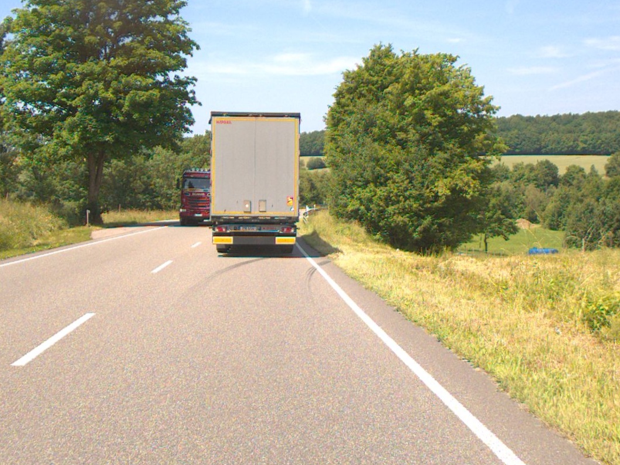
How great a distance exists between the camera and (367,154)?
5288 centimetres

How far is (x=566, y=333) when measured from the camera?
1143cm

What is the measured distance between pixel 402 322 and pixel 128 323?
3.51m

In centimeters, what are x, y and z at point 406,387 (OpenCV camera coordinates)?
(80, 122, 788)

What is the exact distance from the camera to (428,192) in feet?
169

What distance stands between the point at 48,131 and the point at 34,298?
47374 mm

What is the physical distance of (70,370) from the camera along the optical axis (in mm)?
8558

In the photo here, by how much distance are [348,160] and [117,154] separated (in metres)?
16.7

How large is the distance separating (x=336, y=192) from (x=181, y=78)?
553 inches

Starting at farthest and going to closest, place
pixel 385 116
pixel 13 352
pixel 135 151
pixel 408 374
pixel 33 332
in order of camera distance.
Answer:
pixel 135 151
pixel 385 116
pixel 33 332
pixel 13 352
pixel 408 374

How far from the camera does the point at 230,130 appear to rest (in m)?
25.9

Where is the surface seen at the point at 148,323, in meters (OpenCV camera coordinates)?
(-2.02, 1.09, 11.85)

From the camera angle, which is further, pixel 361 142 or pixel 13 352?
pixel 361 142

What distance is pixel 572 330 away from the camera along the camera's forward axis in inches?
465

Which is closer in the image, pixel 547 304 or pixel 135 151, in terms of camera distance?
pixel 547 304

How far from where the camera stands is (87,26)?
188 feet

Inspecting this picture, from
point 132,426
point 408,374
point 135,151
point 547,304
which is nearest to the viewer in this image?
point 132,426

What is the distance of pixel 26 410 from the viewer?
22.6 feet

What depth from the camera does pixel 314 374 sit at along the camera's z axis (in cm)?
846

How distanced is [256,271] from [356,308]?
7.21 metres

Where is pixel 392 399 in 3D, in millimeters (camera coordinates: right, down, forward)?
(637, 1239, 7427)

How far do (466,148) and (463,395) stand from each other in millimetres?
47681

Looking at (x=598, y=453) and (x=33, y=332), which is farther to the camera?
(x=33, y=332)
